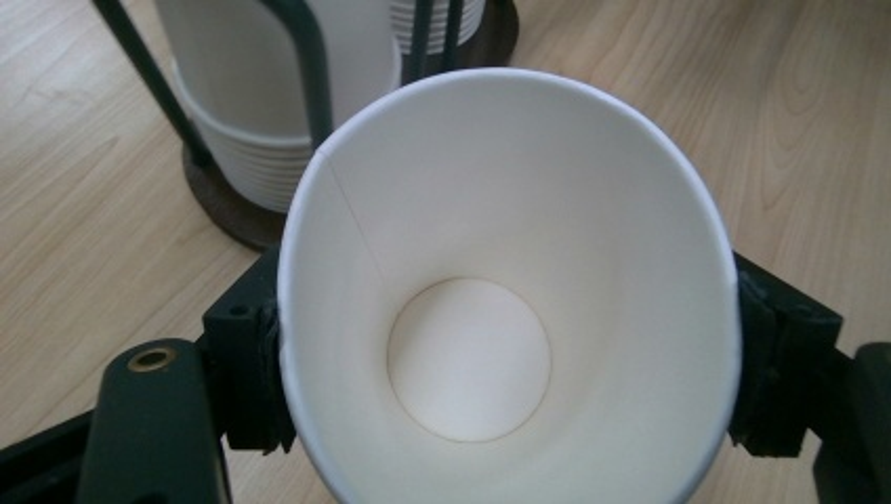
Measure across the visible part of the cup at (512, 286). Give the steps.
Real span ~ 7.0 cm
Endpoints: (278, 286), (736, 286)
Span in the image = 736 - 278 = 458 px
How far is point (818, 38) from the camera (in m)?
0.295
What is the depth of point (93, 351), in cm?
16.7
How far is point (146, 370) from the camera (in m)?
0.060
